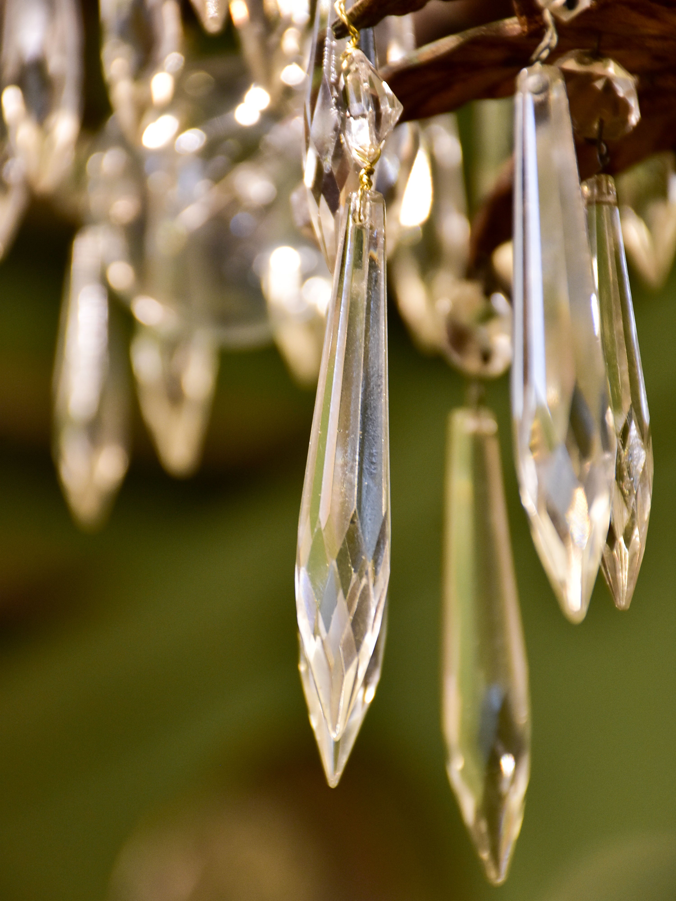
I'd like the real length of the blurred crystal pendant at (345, 484), please. [meters] Roughly is fine. Just the number.
0.07
The blurred crystal pendant at (345, 484) width (meters)? Roughly is fine. Just the number.
0.01
From the gold wire loop at (365, 188), how far is the gold wire hook at (546, 40) (meters)? Roughly is fine. Just the number.
0.03
